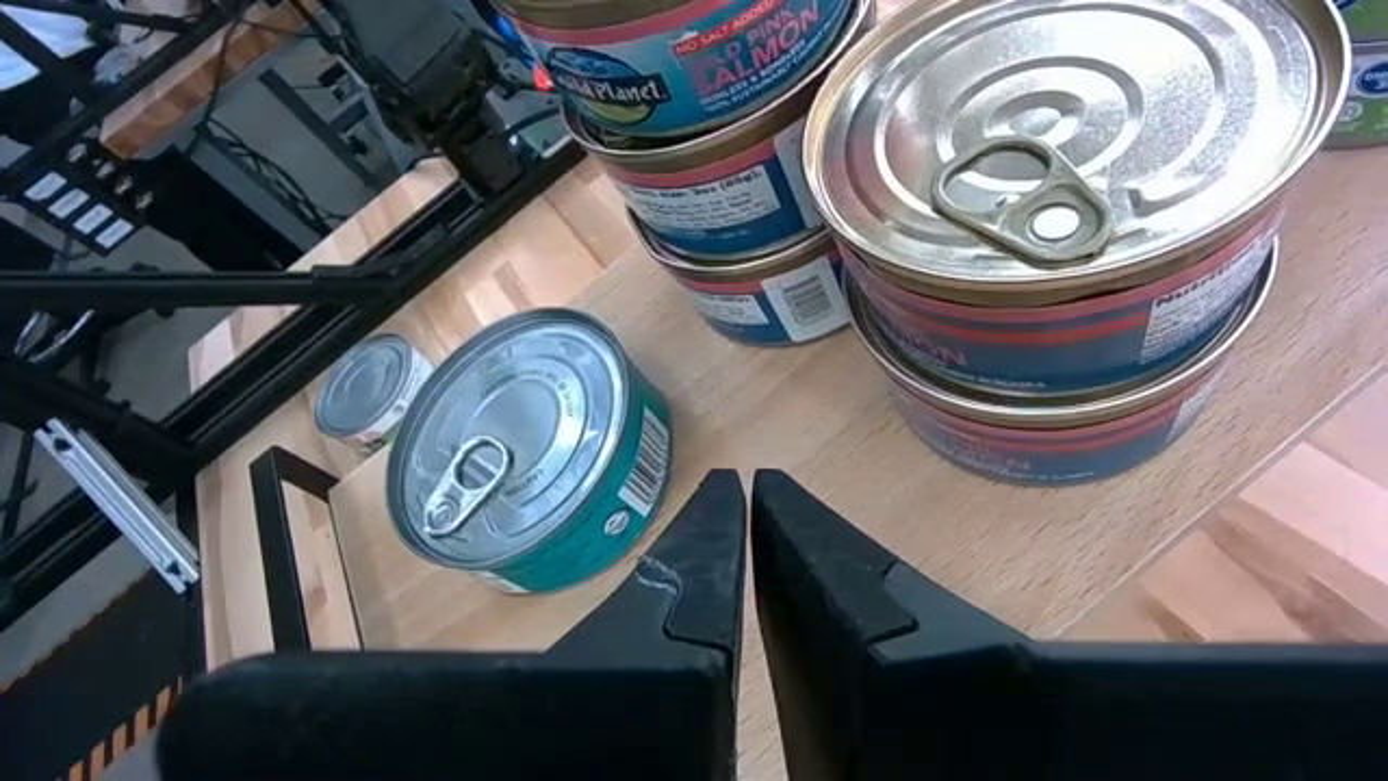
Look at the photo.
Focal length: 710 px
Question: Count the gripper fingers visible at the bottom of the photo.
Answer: Two

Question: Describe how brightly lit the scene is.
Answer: Brightly lit

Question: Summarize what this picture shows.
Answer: A black gripper points toward a light wooden surface holding stacked cans of salmon and a separate teal can, with equipment and black framing in the background.

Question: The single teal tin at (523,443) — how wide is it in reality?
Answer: It's about 3 in across.

